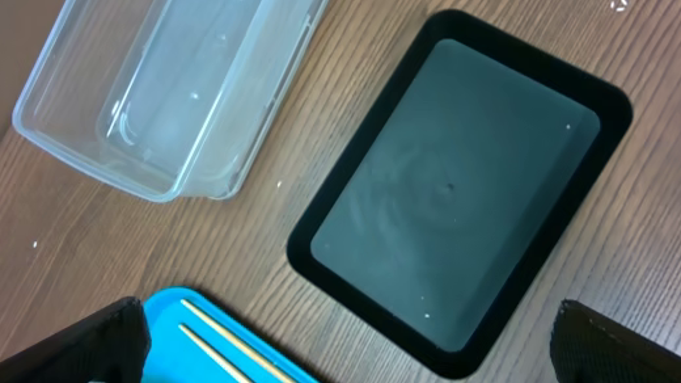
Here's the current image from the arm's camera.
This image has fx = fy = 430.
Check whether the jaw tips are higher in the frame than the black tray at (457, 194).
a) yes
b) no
b
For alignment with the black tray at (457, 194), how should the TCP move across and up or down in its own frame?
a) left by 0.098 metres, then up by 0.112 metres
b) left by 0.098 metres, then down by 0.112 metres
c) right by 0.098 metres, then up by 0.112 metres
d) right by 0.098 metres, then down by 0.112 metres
d
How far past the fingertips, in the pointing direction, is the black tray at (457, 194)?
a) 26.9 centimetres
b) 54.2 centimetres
a
